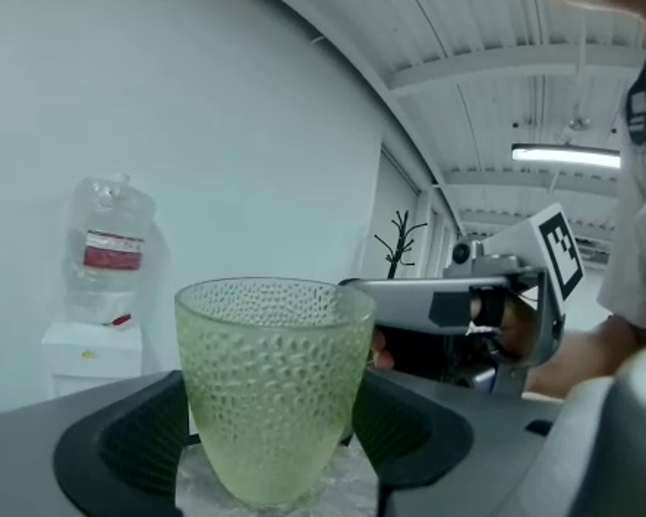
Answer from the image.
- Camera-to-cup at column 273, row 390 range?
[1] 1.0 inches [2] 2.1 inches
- [2] 2.1 inches
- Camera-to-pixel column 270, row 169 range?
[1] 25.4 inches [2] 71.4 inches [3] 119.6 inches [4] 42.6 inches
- [4] 42.6 inches
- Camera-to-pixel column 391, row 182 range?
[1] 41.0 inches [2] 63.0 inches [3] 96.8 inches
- [3] 96.8 inches
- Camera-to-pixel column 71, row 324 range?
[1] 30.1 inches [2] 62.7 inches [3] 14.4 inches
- [3] 14.4 inches
